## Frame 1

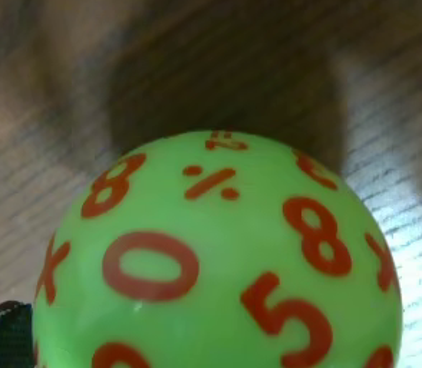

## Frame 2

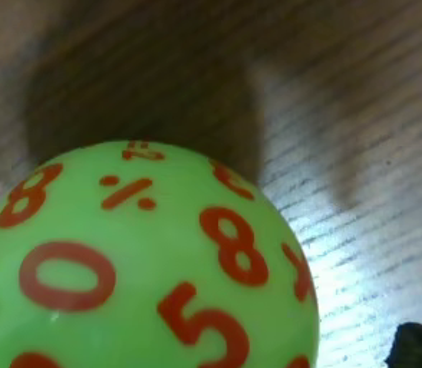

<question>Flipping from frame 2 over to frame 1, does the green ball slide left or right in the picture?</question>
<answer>right</answer>
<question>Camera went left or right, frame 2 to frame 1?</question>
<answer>left</answer>
